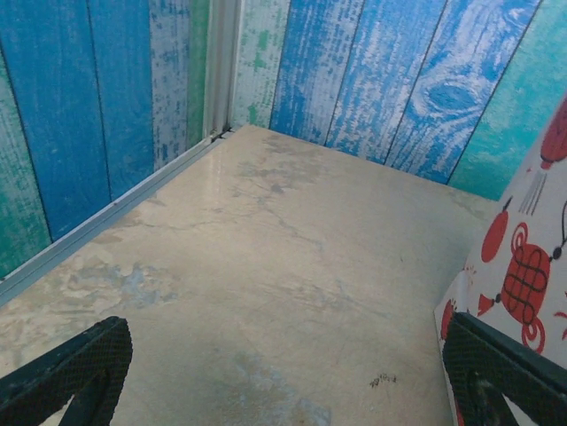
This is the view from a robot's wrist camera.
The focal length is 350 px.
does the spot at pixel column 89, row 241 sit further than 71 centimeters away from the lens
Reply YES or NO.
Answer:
NO
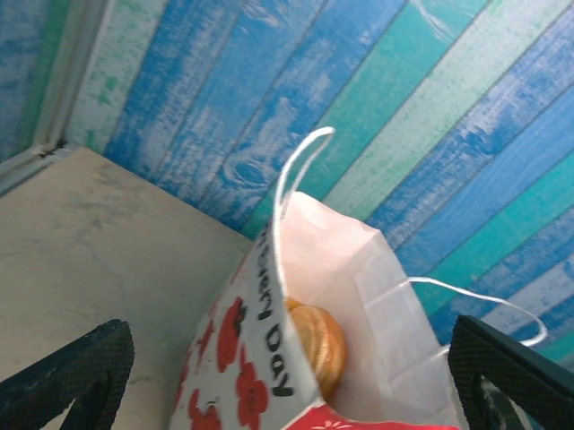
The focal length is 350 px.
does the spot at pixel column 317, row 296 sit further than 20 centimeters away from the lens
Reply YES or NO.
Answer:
YES
